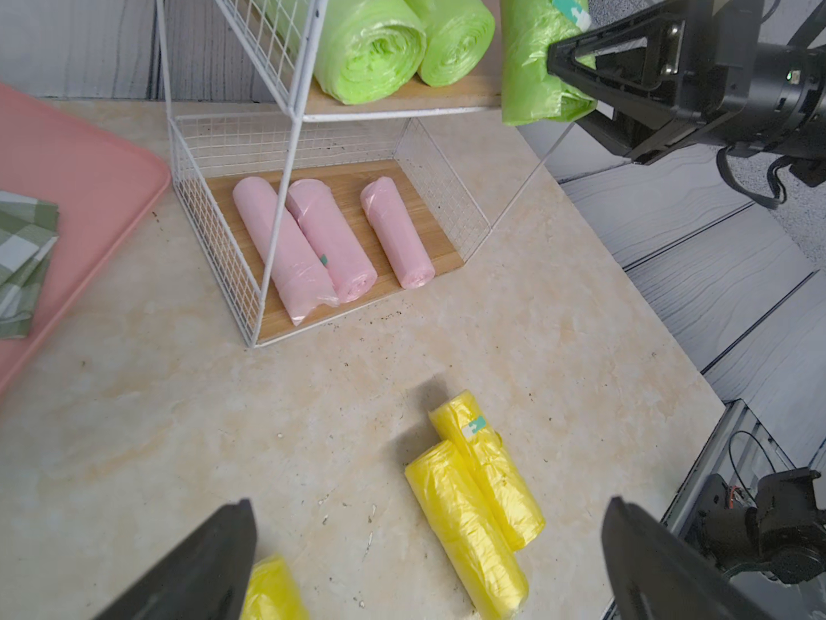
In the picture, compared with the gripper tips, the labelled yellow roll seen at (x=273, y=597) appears lower.
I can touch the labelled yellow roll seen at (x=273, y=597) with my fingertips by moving 9.3 centimetres to the left, 18.3 centimetres down and 7.6 centimetres forward.
